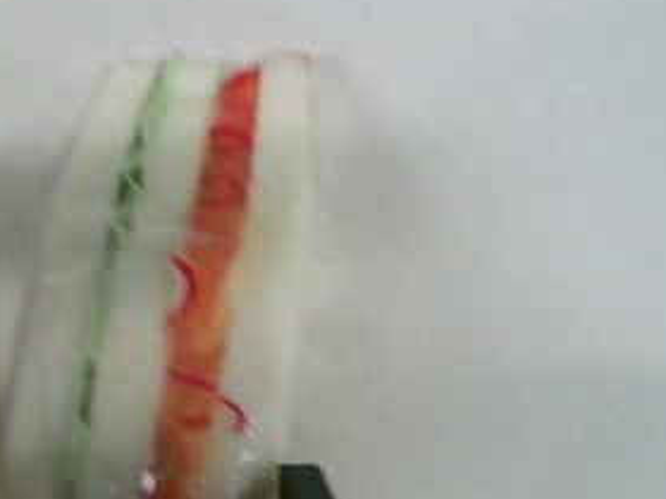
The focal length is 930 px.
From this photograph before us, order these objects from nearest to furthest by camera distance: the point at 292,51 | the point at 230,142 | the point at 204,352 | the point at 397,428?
the point at 204,352
the point at 230,142
the point at 292,51
the point at 397,428

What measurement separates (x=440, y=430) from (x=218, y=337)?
9.1cm

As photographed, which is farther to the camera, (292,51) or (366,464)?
(366,464)

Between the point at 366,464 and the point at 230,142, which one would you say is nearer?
the point at 230,142

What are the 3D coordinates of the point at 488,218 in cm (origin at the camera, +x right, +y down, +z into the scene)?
(3.5, -0.8, 22.3)

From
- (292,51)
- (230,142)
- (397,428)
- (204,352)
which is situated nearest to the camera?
(204,352)

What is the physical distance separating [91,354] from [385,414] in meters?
0.095

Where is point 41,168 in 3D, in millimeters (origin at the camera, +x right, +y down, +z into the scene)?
(-71, -20, 217)

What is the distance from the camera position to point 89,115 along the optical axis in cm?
19.5

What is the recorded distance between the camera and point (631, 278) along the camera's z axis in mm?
227

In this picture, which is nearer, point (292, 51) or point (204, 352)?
point (204, 352)

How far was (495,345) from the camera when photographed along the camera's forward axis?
23.0cm

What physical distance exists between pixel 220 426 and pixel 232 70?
3.48 inches

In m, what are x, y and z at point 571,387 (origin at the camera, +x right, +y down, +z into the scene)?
(0.055, 0.032, 0.233)

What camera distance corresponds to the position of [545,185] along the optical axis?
222 mm

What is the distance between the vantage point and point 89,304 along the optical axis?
0.160 metres

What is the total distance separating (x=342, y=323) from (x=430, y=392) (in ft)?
0.088

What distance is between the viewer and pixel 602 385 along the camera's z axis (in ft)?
0.763

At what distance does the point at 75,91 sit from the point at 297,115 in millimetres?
56

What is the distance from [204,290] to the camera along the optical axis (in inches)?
6.37

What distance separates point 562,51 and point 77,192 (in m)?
0.113

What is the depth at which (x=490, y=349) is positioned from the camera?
23.0cm

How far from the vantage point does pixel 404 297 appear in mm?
227
